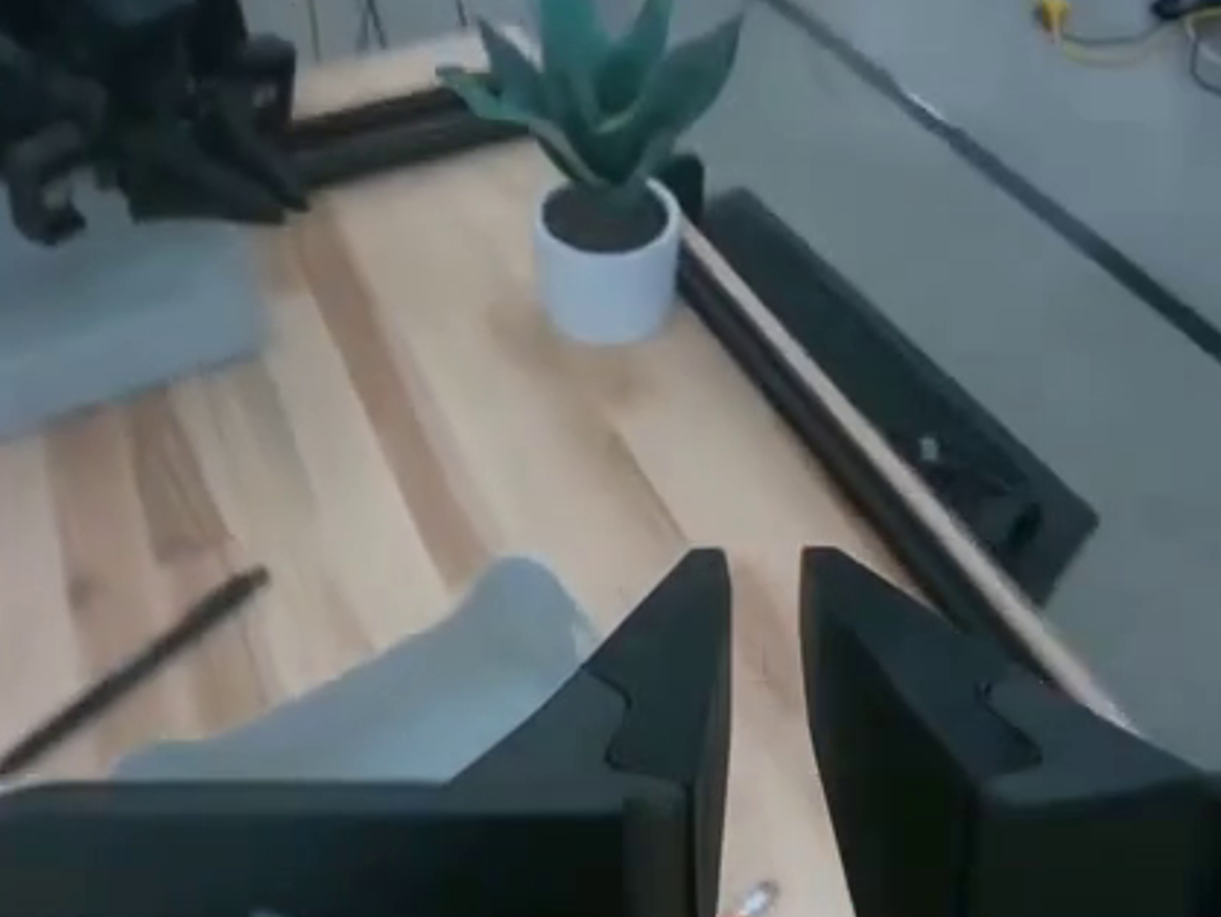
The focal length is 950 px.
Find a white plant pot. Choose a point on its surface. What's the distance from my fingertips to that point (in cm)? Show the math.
Where the fingertips would meet: pixel (764, 578), depth ≈ 10.9 cm
White plant pot: pixel (606, 290), depth ≈ 59.7 cm
Ahead = object depth − fingertip depth = 59.7 − 10.9 = 48.8 cm
Right of the fingertips ≈ -5.2 cm
Down from the fingertips ≈ -9.8 cm
Distance = √(ahead² + right² + down²) = √(48.8² + (-5.2)² + (-9.8)²) = 50.0 cm
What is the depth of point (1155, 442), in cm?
182.6
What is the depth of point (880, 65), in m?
2.724
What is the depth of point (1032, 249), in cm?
220.0
